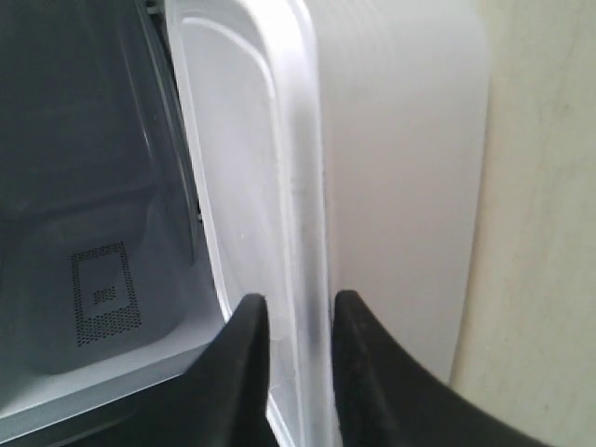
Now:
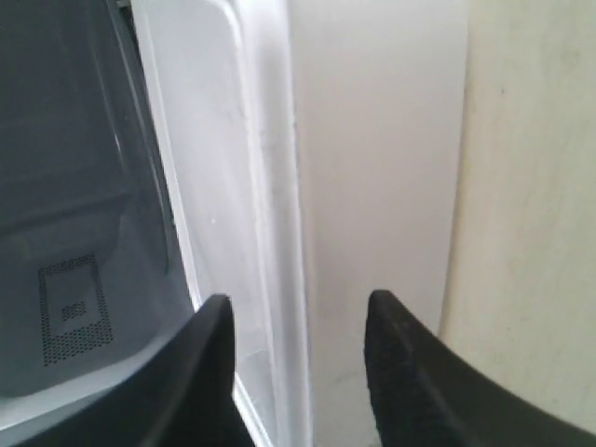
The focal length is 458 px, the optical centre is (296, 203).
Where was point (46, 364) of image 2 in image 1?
[79, 345]
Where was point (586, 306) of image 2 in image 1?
[571, 327]
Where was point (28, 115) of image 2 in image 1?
[64, 110]
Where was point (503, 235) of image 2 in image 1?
[503, 258]
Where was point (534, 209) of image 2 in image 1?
[530, 238]
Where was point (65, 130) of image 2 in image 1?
[98, 124]
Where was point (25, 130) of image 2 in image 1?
[61, 124]
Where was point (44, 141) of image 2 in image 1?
[78, 133]
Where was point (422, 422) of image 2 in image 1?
on the gripper
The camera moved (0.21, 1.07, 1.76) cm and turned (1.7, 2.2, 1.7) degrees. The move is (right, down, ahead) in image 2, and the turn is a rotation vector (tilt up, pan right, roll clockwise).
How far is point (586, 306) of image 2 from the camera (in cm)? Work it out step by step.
Same point in image 1: (571, 327)
Lens distortion: small
Without the rotation = (571, 327) rotated by (-1.7, -2.2, -1.7) degrees = (553, 331)
Shift in x = 553 - 586 = -33 px
Pixels from centre = 553 - 296 = 257 px
Depth = (focal length × move right - pixels from centre × move ahead) / shift = (458 × 0.21 - 257 × 1.76) / (-33) = (96.18 - 452.32) / (-33) = -356.14 / (-33) = 10.8 cm
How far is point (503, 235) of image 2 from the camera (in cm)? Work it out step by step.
Same point in image 1: (503, 258)
Lens distortion: small
Without the rotation = (503, 258) rotated by (-1.7, -2.2, -1.7) degrees = (485, 265)
Shift in y = 265 - 235 = 30 px
Pixels from centre = 265 - 203 = 62 px
Depth = (focal length × move down - pixels from centre × move ahead) / shift = (458 × 1.07 - 62 × 1.76) / 30 = (490.06 - 109.12) / 30 = 380.94 / 30 = 12.7 cm
